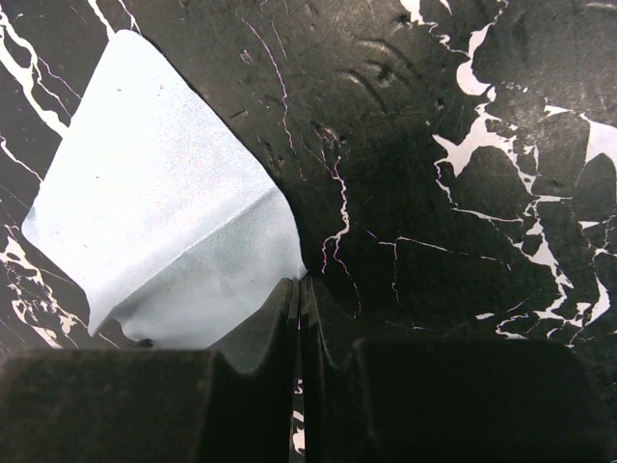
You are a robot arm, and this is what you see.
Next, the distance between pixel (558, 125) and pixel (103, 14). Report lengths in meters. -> 0.148
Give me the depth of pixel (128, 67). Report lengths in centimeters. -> 13.5
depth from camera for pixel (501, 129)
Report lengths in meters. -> 0.108
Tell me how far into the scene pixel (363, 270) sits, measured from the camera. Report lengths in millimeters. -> 146
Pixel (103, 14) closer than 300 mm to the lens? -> Yep
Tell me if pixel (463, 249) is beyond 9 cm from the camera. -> Yep
